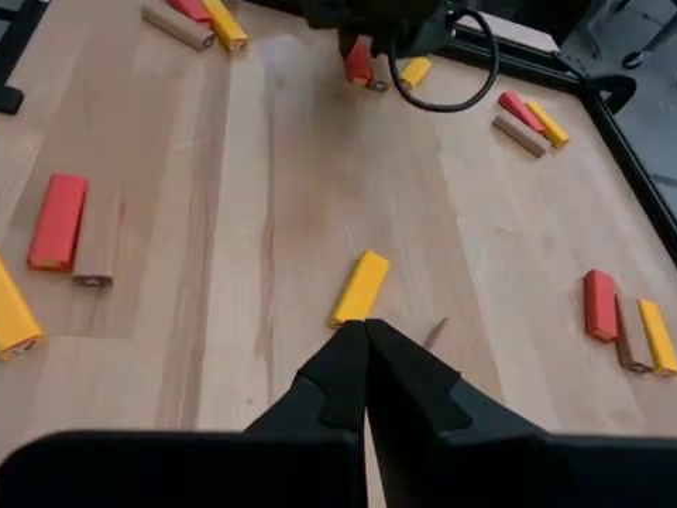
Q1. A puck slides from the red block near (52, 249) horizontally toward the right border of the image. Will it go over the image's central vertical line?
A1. Yes.

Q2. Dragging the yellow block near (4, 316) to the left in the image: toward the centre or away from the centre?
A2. Away from the centre.

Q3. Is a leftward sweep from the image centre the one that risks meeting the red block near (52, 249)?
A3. Yes.

